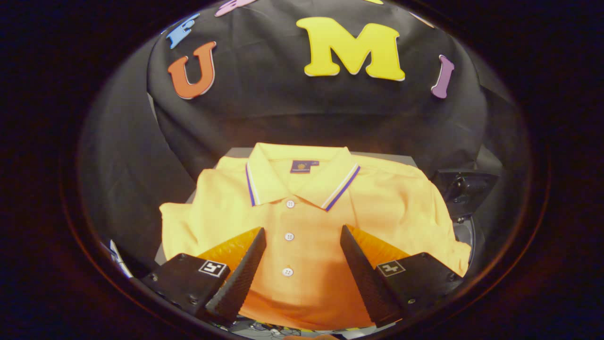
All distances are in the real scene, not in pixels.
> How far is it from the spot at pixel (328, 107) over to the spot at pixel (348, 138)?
17.2 centimeters.
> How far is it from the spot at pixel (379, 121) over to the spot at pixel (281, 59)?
45.3 centimeters.
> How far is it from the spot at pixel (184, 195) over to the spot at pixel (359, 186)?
97.4 centimeters.
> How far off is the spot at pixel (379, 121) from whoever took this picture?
53.0 centimeters.
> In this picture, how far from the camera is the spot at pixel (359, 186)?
18.7 centimeters.
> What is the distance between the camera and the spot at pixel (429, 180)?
71.2 centimeters.
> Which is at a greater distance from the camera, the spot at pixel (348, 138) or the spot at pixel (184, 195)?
The spot at pixel (184, 195).
